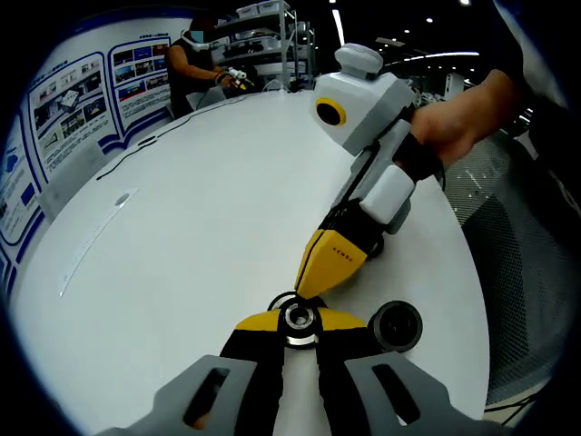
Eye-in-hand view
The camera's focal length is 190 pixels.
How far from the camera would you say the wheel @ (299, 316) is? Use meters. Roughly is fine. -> Looks like 0.13 meters.
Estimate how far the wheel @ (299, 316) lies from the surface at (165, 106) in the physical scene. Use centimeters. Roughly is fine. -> 263 centimeters or so.
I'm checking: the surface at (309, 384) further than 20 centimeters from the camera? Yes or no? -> No
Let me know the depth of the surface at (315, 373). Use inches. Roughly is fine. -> Roughly 4 inches.
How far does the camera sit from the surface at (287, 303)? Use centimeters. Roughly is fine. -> I'd estimate 13 centimeters.
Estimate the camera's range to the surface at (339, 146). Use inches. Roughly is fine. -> 14 inches.
